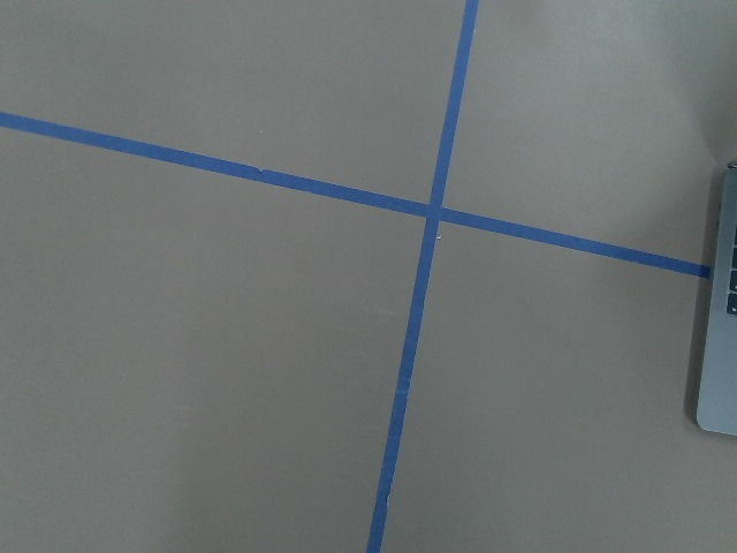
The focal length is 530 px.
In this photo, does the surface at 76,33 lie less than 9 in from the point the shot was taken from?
no
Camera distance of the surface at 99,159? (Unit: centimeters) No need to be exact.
around 38 cm
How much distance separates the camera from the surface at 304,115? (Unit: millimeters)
around 403 mm
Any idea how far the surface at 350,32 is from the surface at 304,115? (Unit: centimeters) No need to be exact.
around 7 cm
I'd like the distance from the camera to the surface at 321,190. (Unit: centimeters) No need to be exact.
around 40 cm
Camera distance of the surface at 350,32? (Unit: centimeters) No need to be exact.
around 41 cm
